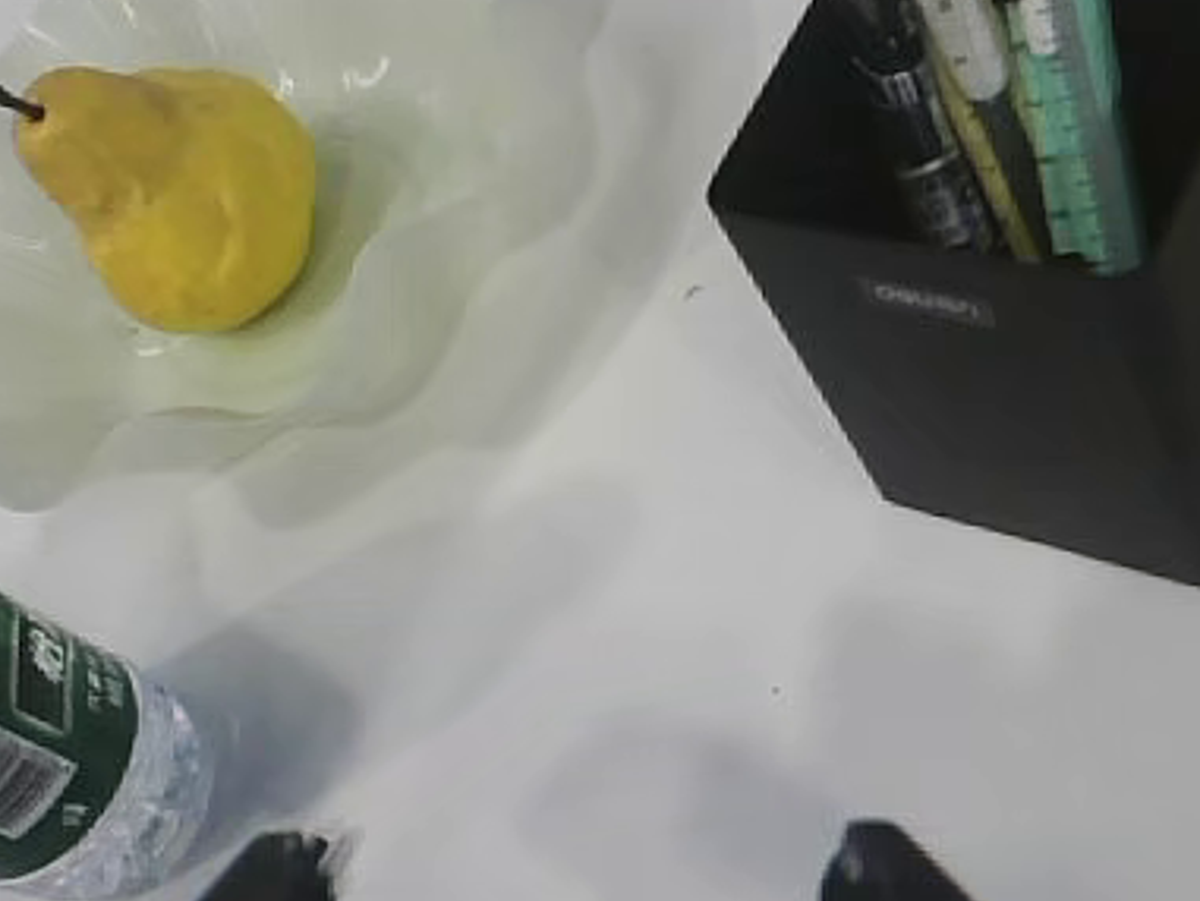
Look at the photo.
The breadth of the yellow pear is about 0.070 metres.
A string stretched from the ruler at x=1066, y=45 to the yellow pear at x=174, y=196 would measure 0.244 metres.
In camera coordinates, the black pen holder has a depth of 0.228 metres.
